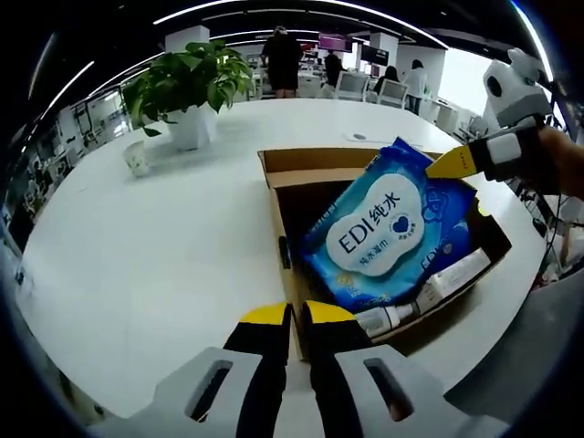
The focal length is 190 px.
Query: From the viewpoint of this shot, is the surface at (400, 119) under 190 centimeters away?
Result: yes
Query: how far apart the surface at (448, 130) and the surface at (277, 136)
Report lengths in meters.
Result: around 5.071 meters
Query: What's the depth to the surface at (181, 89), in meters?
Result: around 0.298 meters
